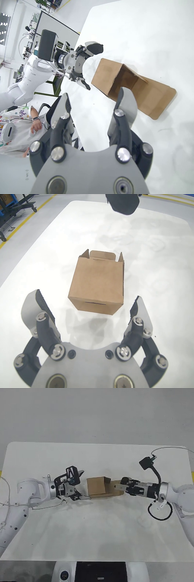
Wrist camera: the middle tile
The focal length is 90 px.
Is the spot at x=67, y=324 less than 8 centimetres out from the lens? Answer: No.
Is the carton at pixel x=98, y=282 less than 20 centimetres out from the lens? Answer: Yes.
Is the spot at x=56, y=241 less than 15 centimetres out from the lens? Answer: No.
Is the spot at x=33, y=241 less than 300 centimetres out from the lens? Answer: Yes.
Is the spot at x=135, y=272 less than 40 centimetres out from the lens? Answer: Yes.
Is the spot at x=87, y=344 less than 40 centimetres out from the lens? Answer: Yes.
